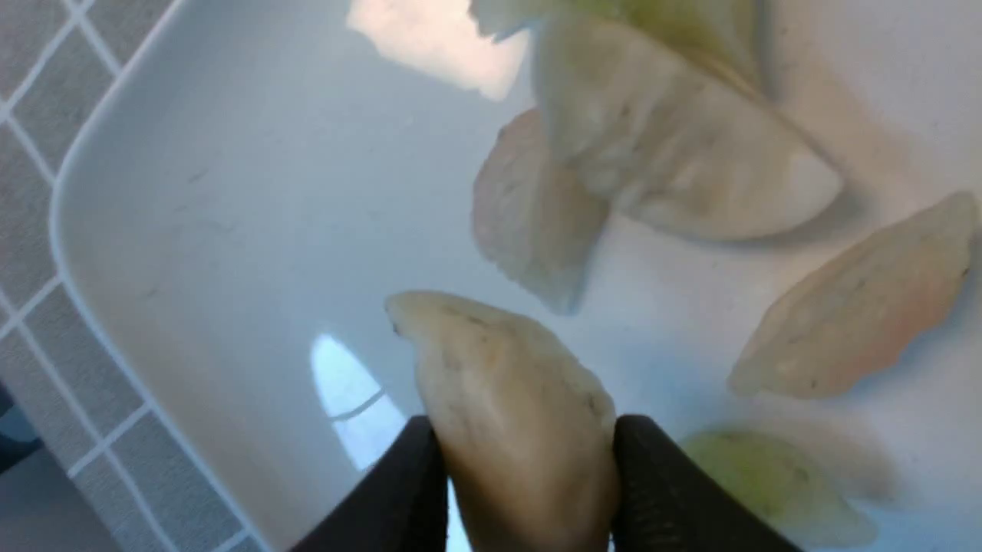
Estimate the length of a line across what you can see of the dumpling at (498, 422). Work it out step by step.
Real size ≈ 2.6 cm
Opposite edges: (440, 444), (601, 386)
Apparent size = √((601 - 440)² + (444 - 386)²) = 171 px
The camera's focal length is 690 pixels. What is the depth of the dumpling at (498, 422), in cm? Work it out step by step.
Distance from the camera = focal length · real size / apparent size = 690 · 2.6 / 171 = 10.5 cm
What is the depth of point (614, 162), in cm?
15.2
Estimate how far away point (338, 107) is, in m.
0.175
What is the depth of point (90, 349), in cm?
21.1
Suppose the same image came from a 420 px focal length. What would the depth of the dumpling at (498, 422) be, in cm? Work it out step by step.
Distance from the camera = focal length · real size / apparent size = 420 · 2.6 / 171 = 6.4 cm
